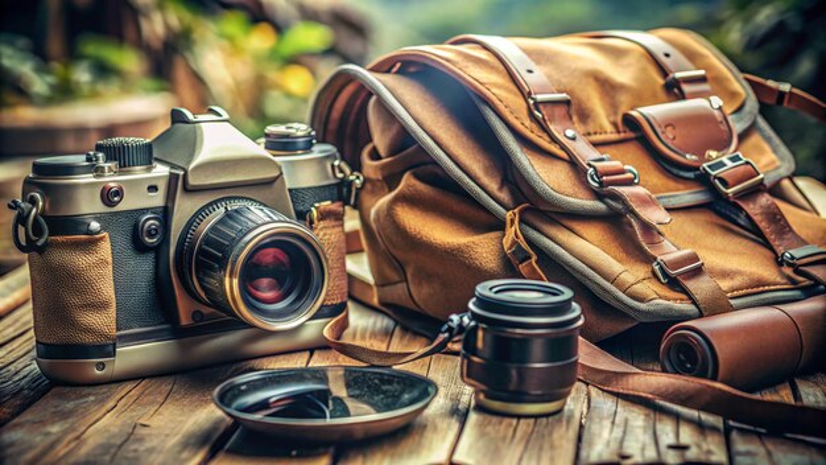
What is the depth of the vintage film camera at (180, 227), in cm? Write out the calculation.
Edges: (12, 239), (340, 241)
Real span: about 13.6 cm
Span in the image = sqrt((340 - 12)^2 + (241 - 239)^2) = 328 px
Focal length: about 1540 px
Distance from the camera = focal length * real span / span in the image = 1540 * 13.6 / 328 = 63.9 cm
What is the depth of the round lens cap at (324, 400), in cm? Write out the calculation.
Edges: (212, 397), (436, 397)
Real span: about 8.6 cm
Span in the image = 436 - 212 = 224 px
Distance from the camera = focal length * real span / span in the image = 1540 * 8.6 / 224 = 59.1 cm
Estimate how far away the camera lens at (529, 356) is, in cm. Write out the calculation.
Edges: (522, 279), (522, 415)
Real span: about 5.2 cm
Span in the image = 415 - 279 = 136 px
Distance from the camera = focal length * real span / span in the image = 1540 * 5.2 / 136 = 58.9 cm
